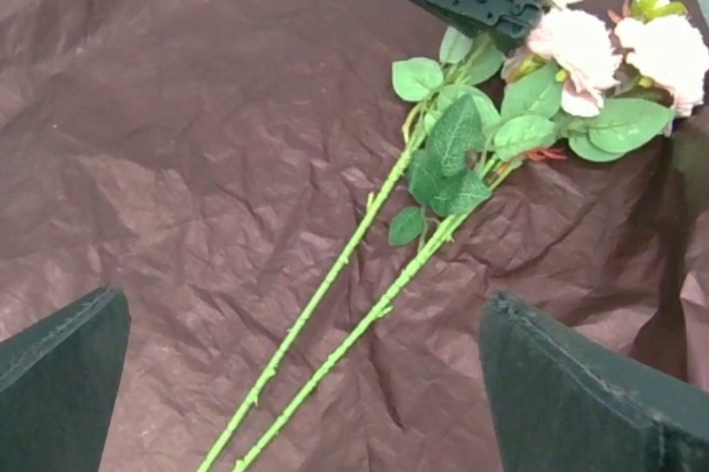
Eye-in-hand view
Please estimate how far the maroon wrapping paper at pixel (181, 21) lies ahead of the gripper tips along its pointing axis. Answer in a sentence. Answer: The along-axis distance from the fingertips to the maroon wrapping paper at pixel (181, 21) works out to 347 mm.
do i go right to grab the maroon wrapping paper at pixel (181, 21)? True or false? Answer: False
